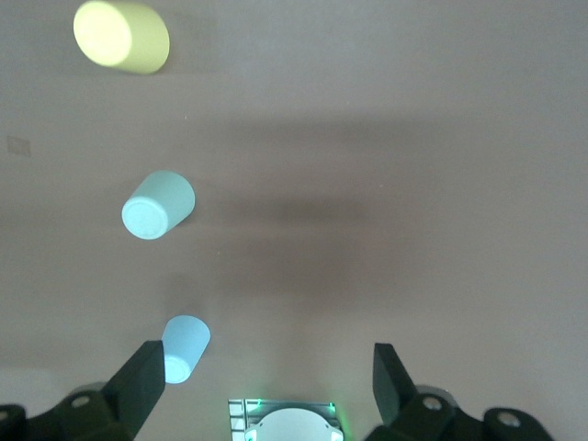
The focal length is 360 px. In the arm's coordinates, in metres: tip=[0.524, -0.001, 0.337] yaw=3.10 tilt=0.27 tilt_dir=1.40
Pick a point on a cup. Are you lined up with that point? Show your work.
Cup: pixel (186, 334)
Spot straight below the gripper: (294, 170)
Gap right in the picture ≈ -0.169 m
Gap up in the picture ≈ -0.253 m
Picture right, in the arm's axes = (cos(yaw), sin(yaw)) = (cos(3.10), sin(3.10)) = (-0.999, 0.042)
Picture up, in the arm's axes = (-sin(yaw), cos(yaw)) = (-0.042, -0.999)
Move = gap right × picture right + gap up × picture up = -0.169 × (-0.999, 0.042) + (-0.253) × (-0.042, -0.999) = (0.179, 0.246) m
Goal = tip + move = (0.524, -0.001) + (0.179, 0.246) = (0.703, 0.245) m
Distance to move = √(0.179² + 0.246²) = 0.304 m
Lined up (within 0.02 m)? 0.304 ≥ 0.02, so no
